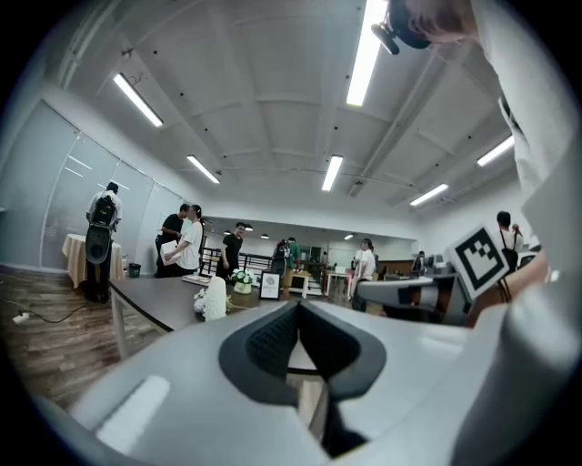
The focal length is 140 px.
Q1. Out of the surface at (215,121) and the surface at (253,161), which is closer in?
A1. The surface at (215,121) is nearer the lens.

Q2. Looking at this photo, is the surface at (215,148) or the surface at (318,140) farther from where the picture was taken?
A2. The more distant is the surface at (215,148).

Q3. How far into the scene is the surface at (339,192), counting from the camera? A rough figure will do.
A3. Roughly 4.4 m.

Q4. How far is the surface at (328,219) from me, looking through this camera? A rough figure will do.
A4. It's roughly 4.3 m from the lens.

